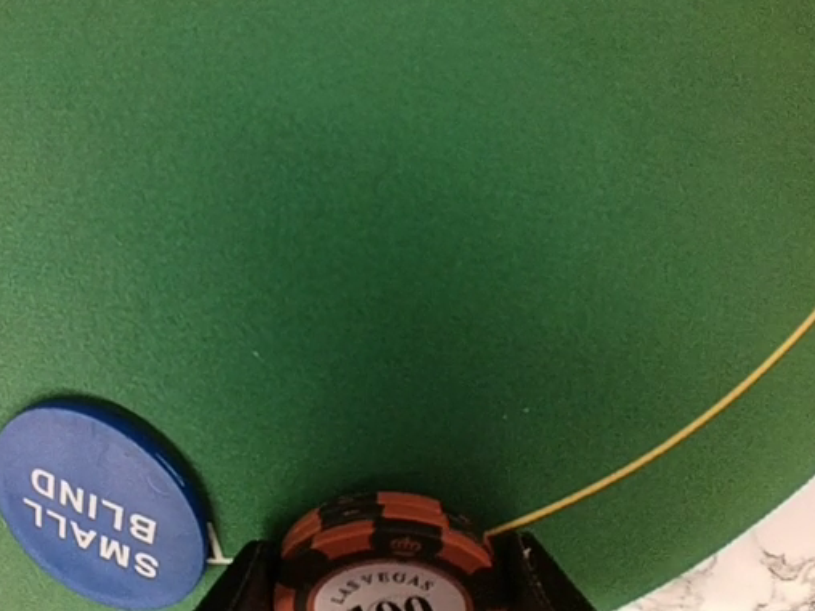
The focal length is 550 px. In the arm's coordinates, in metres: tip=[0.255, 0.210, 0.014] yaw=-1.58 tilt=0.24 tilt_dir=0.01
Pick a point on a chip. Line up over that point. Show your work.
Chip: pixel (392, 590)
Where the gripper would land: (391, 566)
Offset right in the picture ≈ 0.000 m
Offset up in the picture ≈ 0.004 m
Picture right, in the arm's axes = (cos(yaw), sin(yaw)) = (cos(-1.58), sin(-1.58)) = (-0.009, -1.000)
Picture up, in the arm's axes = (-sin(yaw), cos(yaw)) = (1.000, -0.009)
Move = offset right · picture right + offset up · picture up = 0.000 · (-0.009, -1.000) + 0.004 · (1.000, -0.009) = (0.004, 0.000) m
Target = tip + move = (0.255, 0.210) + (0.004, 0.000) = (0.259, 0.210) m
Distance to move = √(0.004² + 0.000²) = 0.004 m
Lined up already (within 0.02 m)? 0.004 < 0.02, so yes
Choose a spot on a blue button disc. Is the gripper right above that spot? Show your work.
Blue button disc: pixel (97, 502)
Where the gripper would land: (391, 566)
Offset right in the picture ≈ -0.055 m
Offset up in the picture ≈ 0.013 m
Picture right, in the arm's axes = (cos(yaw), sin(yaw)) = (cos(-1.58), sin(-1.58)) = (-0.009, -1.000)
Picture up, in the arm's axes = (-sin(yaw), cos(yaw)) = (1.000, -0.009)
Move = offset right · picture right + offset up · picture up = -0.055 · (-0.009, -1.000) + 0.013 · (1.000, -0.009) = (0.013, 0.055) m
Target = tip + move = (0.255, 0.210) + (0.013, 0.055) = (0.268, 0.265) m
Distance to move = √(0.013² + 0.055²) = 0.057 m
Lined up (within 0.02 m)? 0.057 ≥ 0.02, so no
